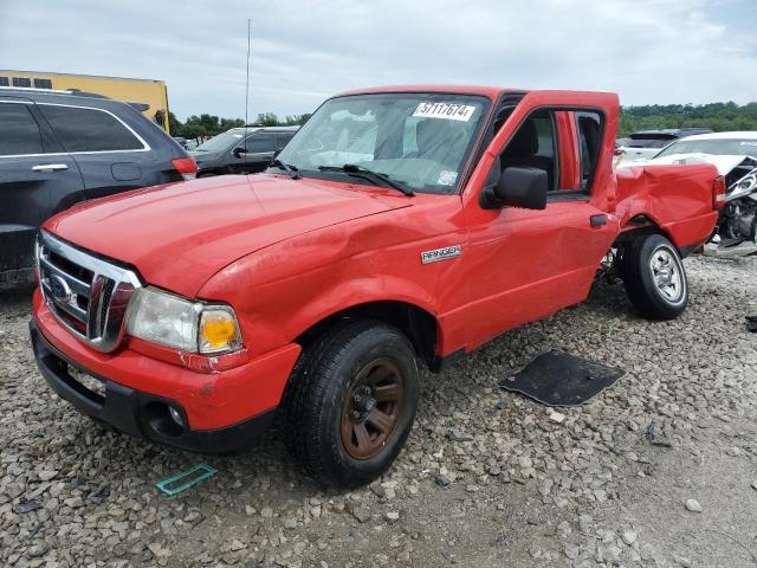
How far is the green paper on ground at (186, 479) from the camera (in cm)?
280.9
